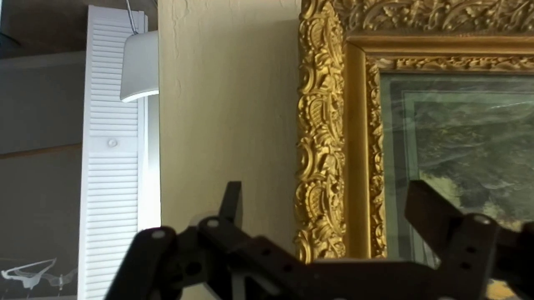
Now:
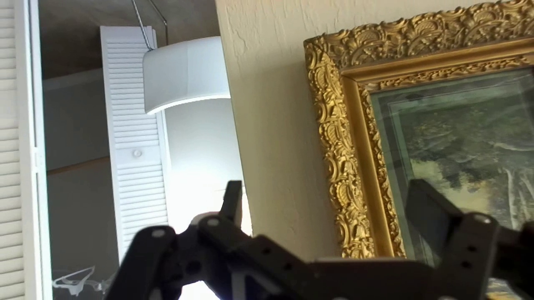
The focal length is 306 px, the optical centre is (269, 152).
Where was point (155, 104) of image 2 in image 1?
[132, 92]
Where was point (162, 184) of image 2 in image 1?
[136, 178]
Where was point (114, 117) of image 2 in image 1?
[92, 102]
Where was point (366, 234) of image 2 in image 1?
hidden
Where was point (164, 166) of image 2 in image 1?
[140, 159]
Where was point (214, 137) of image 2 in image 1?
hidden
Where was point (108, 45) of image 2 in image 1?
[95, 26]
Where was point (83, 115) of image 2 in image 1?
[62, 97]
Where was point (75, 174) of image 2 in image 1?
[46, 159]
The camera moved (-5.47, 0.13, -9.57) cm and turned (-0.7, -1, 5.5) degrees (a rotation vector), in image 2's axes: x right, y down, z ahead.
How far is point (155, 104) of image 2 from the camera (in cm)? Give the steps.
Same point in image 1: (132, 92)
Lens distortion: small
With the camera's turn undone = (132, 92) rotated by (0.7, 1, -5.5) degrees = (133, 102)
Disparity in x = 133 − 155 = -22 px
Pixels from centre = 133 − 269 = -136 px
Depth = (focal length × move right − pixels from centre × move ahead) / disparity = (306 × (-5.47) − (-136) × (-9.57)) / (-22) = (-1673.82 − 1301.52) / (-22) = -2975.34 / (-22) = 135.2 cm
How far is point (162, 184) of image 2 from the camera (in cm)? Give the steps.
Same point in image 1: (136, 178)
Lens distortion: small
With the camera's turn undone = (136, 178) rotated by (0.7, 1, -5.5) degrees = (145, 186)
Disparity in x = 145 − 162 = -17 px
Pixels from centre = 145 − 269 = -124 px
Depth = (focal length × move right − pixels from centre × move ahead) / disparity = (306 × (-5.47) − (-124) × (-9.57)) / (-17) = (-1673.82 − 1186.68) / (-17) = -2860.5 / (-17) = 168.3 cm
